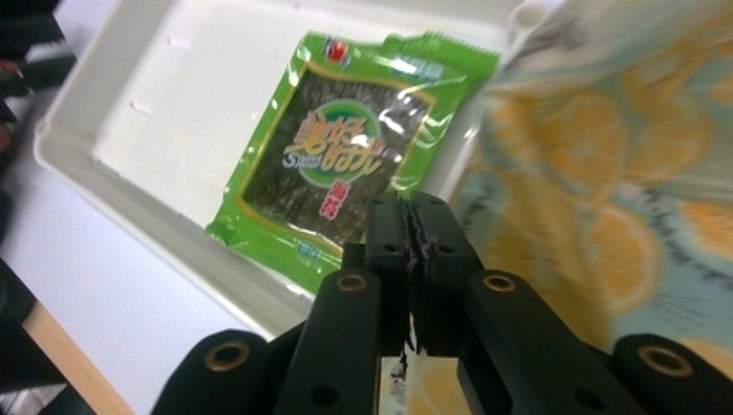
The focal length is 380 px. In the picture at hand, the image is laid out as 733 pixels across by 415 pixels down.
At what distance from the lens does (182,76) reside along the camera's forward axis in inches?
11.97

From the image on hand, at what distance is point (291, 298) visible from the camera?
0.712 ft

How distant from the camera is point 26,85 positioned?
0.30 m

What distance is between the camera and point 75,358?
0.900 feet

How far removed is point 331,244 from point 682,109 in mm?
170

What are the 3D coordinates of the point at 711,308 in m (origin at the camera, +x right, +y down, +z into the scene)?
(0.134, 0.040, 0.145)

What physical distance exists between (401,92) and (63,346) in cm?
31.3

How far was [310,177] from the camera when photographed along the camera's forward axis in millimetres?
215

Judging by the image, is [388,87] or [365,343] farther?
[388,87]

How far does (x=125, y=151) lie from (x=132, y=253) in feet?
0.29

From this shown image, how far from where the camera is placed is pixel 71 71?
0.31 meters

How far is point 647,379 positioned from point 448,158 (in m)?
0.16

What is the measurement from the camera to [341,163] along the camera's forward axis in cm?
21.0

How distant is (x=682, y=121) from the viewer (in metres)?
0.16

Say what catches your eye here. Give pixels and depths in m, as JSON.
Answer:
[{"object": "white tray", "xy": [147, 104], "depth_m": 0.310}, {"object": "green seaweed snack packet", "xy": [346, 156], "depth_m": 0.209}]

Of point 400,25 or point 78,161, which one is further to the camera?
point 78,161

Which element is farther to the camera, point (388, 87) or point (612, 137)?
point (388, 87)

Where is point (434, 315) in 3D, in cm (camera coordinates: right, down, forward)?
(1.5, 2.3, 8.0)
